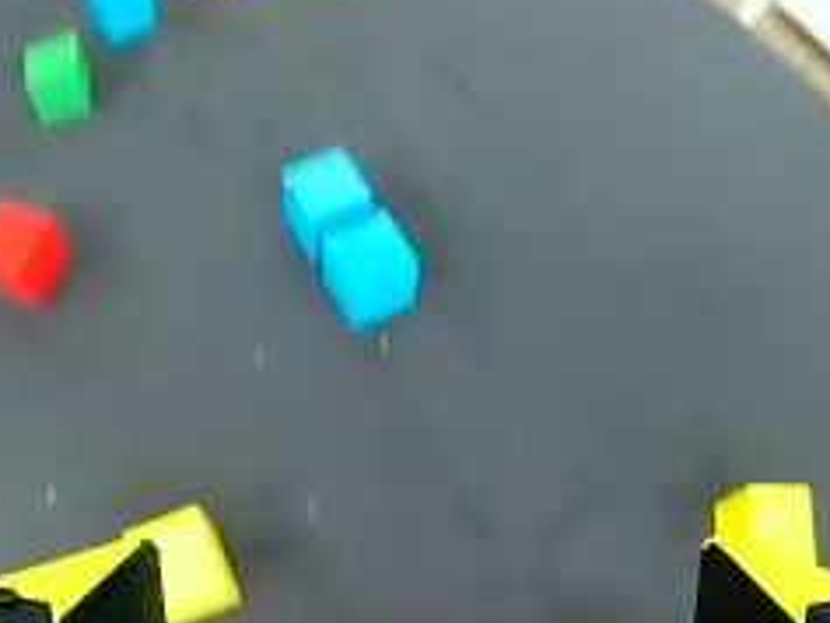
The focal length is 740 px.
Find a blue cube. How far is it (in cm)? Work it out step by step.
Position in the image: (369, 260)
Opposite edges: (348, 224), (395, 318)
Span in the image = sqrt((395 - 348)^2 + (318 - 224)^2) = 105 px
True span: about 4.4 cm
Depth = focal length * true span / span in the image = 740 * 4.4 / 105 = 31.0 cm
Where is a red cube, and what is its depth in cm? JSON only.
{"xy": [19, 253], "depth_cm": 27.7}
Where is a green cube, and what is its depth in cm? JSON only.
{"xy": [57, 71], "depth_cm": 33.0}
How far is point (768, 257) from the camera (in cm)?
35.8
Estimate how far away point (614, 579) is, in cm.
27.1
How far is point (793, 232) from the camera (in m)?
0.368
